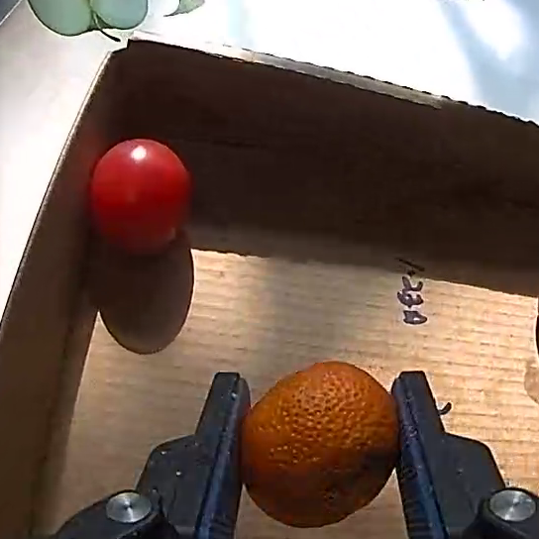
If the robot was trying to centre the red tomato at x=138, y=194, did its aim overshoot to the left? No
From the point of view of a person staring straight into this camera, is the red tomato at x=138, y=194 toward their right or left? Right
